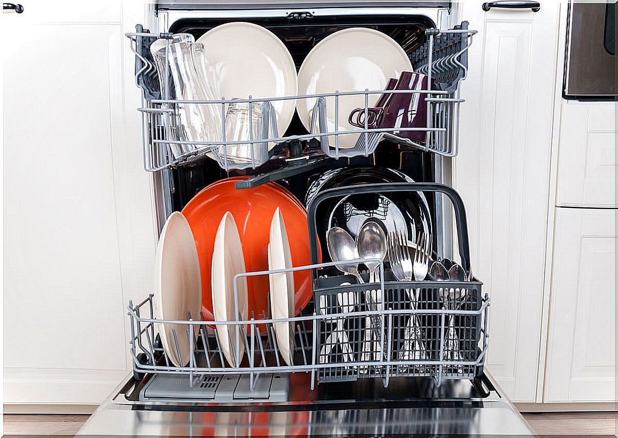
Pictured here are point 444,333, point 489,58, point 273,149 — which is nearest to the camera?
point 444,333

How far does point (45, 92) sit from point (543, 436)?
52.1 inches

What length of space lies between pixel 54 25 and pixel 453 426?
42.3 inches

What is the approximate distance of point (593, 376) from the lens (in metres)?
1.23

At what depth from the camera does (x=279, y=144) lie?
967mm

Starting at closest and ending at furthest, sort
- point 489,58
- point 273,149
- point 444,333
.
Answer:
point 444,333 → point 273,149 → point 489,58

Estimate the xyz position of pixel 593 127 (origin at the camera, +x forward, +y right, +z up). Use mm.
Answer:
(1144, 613, 196)

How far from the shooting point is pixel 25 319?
1.22m

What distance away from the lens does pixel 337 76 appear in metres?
0.95

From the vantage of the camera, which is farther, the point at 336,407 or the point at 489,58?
the point at 489,58

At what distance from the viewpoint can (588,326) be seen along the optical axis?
3.98 ft

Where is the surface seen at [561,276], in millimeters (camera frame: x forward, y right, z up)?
(1194, 569, -128)

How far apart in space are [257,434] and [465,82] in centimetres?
82

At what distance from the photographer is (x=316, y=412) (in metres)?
0.69

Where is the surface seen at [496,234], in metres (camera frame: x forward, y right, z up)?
(1.17, 0.41, -0.03)

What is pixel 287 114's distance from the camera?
3.06 ft

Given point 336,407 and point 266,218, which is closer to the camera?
point 336,407

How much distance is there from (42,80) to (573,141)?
115cm

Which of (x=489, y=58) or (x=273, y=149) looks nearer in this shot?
(x=273, y=149)

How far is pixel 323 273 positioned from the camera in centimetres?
94

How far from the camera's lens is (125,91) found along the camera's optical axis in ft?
3.68

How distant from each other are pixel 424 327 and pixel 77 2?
958mm

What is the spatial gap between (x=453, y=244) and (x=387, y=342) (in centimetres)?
36
